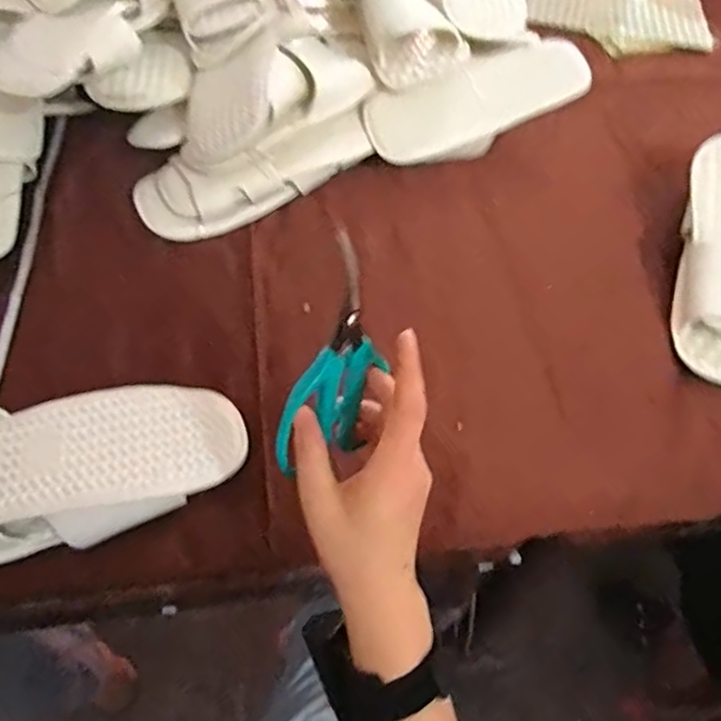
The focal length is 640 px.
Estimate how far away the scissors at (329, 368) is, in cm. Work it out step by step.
Opposite edges: (353, 247), (283, 475)
Real size across the line of sight ≈ 14.0 cm
Size in the image = √((353 - 283)² + (475 - 247)²) = 239 px
Distance from the camera = focal length · real size / size in the image = 640 · 14.0 / 239 = 37.5 cm
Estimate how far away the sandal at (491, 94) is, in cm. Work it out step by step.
Opposite edges: (369, 141), (584, 57)
Real size across the line of sight ≈ 26.8 cm
Size in the image = √((584 - 369)² + (141 - 57)²) = 231 px
Distance from the camera = focal length · real size / size in the image = 640 · 26.8 / 231 = 74.3 cm
